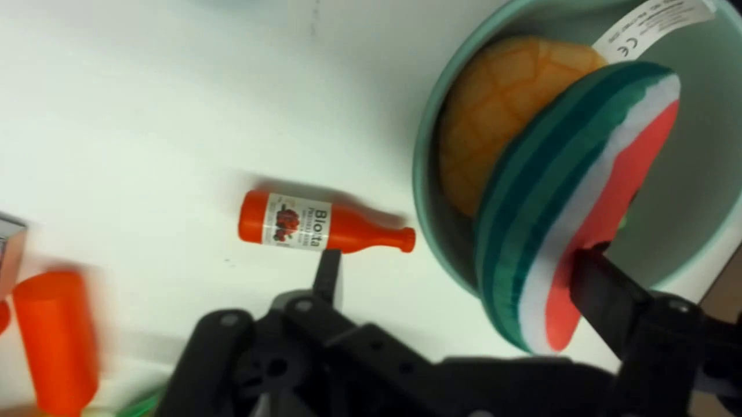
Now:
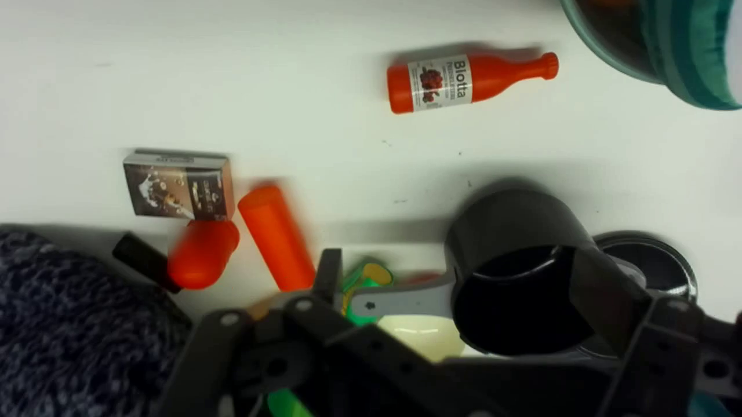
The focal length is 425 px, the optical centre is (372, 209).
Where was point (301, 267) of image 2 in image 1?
[77, 383]
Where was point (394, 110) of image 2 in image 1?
[241, 236]
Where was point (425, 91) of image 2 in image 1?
[278, 229]
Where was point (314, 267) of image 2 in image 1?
[98, 379]
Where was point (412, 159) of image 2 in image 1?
[252, 287]
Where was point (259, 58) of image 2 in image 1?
[106, 133]
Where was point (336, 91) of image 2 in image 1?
[187, 194]
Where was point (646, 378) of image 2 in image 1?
on the gripper
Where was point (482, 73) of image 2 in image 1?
[341, 228]
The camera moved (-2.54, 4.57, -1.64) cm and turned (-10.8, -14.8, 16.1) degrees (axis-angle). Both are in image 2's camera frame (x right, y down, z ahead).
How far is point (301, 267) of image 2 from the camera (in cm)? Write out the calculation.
In image 1: (77, 383)
Lens distortion: small
With the camera's turn undone = (77, 383) rotated by (10.8, 14.8, -16.1) degrees = (266, 329)
Shift in y = 329 - 267 = 62 px
Pixels from centre = 329 - 209 = 120 px
Depth = (focal length * move down - pixels from centre * move ahead) / shift = (425 * 4.57 - 120 * (-1.64)) / 62 = (1942.25 - (-196.8)) / 62 = 2139.05 / 62 = 34.5 cm
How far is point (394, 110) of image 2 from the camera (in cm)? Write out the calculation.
In image 1: (241, 236)
Lens distortion: small
With the camera's turn undone = (241, 236) rotated by (10.8, 14.8, -16.1) degrees = (355, 176)
Shift in y = 176 - 110 = 66 px
Pixels from centre = 176 - 209 = -33 px
Depth = (focal length * move down - pixels from centre * move ahead) / shift = (425 * 4.57 - (-33) * (-1.64)) / 66 = (1942.25 - 54.12) / 66 = 1888.13 / 66 = 28.6 cm
